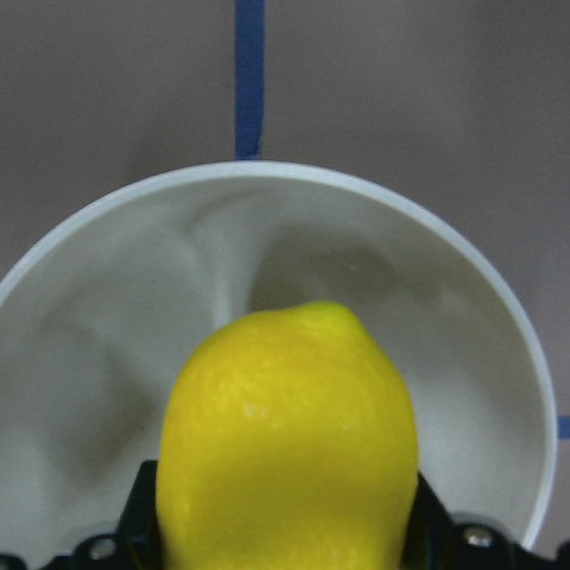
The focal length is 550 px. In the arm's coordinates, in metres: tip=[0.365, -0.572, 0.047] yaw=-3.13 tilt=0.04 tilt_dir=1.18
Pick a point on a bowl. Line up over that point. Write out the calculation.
Bowl: at (80, 343)
Going straight down, the gripper lands at: (272, 483)
Offset right in the picture ~ -0.061 m
Offset up in the picture ~ 0.037 m
Picture right, in the arm's axes = (cos(yaw), sin(yaw)) = (cos(-3.13), sin(-3.13)) = (-1.000, -0.012)
Picture up, in the arm's axes = (-sin(yaw), cos(yaw)) = (0.012, -1.000)
Move = offset right * picture right + offset up * picture up = -0.061 * (-1.000, -0.012) + 0.037 * (0.012, -1.000) = (0.061, -0.036) m
Goal = tip + move = (0.365, -0.572) + (0.061, -0.036) = (0.426, -0.608) m
Distance to move = sqrt(0.061**2 + (-0.036)**2) = 0.071 m
Already lined up (within 0.02 m)? 0.071 >= 0.02, so no
